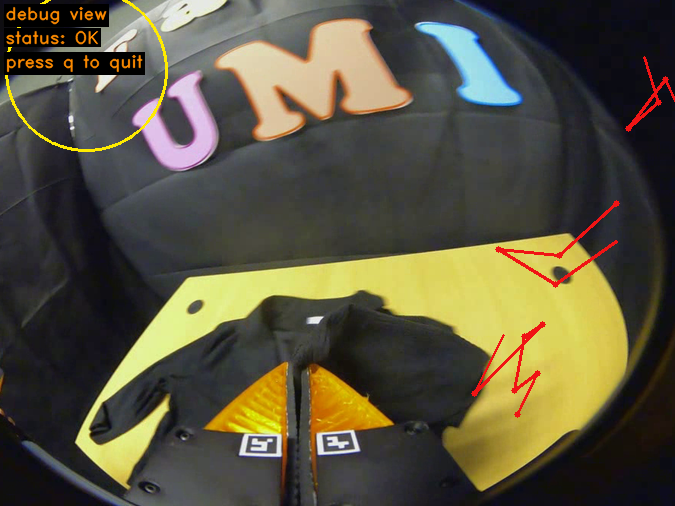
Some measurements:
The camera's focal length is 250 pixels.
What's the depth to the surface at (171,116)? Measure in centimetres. 45.4
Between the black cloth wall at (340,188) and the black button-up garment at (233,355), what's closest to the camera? black button-up garment
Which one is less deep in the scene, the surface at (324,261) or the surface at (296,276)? surface at (296,276)
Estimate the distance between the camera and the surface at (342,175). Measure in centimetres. 53.9
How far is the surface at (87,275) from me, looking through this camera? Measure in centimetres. 55.8
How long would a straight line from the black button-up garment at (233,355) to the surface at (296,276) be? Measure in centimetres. 25.3
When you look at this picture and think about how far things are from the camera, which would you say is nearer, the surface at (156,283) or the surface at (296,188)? surface at (296,188)
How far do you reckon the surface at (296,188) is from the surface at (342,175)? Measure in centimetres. 11.2
